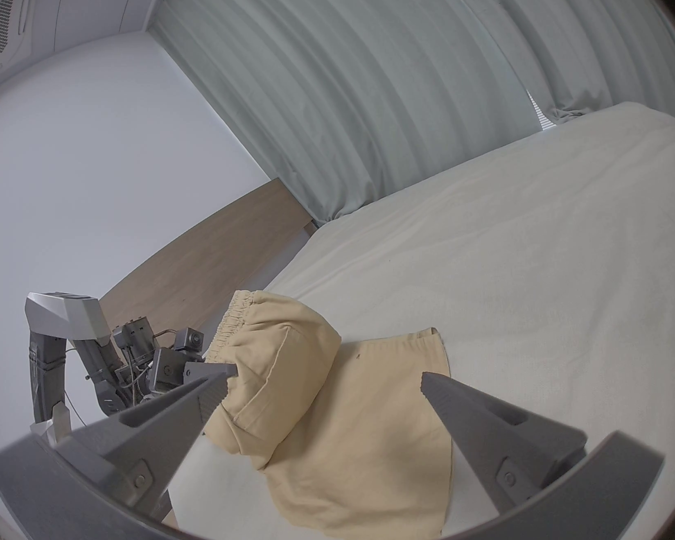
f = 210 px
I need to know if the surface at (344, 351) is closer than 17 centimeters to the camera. no
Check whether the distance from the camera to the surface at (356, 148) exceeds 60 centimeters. yes
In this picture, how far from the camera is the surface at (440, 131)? approximately 85.3 centimeters
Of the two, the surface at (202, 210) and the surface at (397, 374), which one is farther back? the surface at (202, 210)
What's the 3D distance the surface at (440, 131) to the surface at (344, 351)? approximately 106.0 centimeters
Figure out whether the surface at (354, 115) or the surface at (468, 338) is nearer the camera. the surface at (468, 338)
